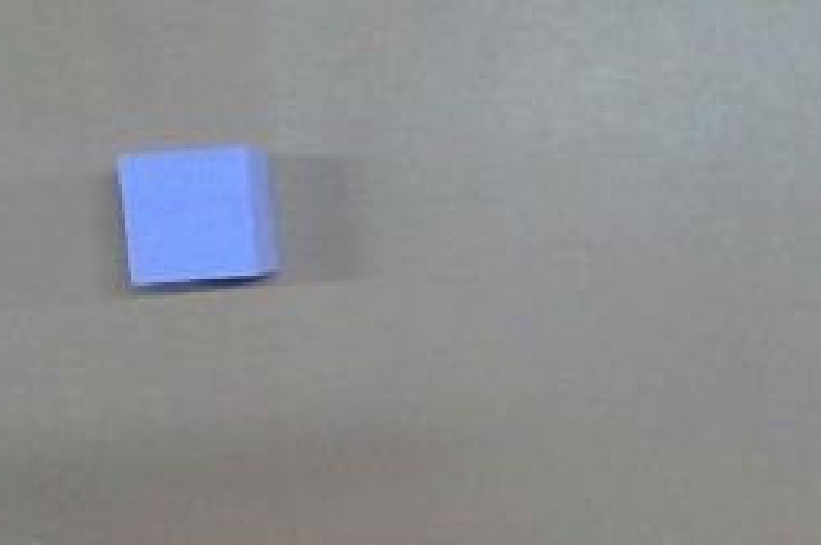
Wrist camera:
Q1. In this image, is the blue block narrower than 5 cm? Reply YES or NO.
A1. NO

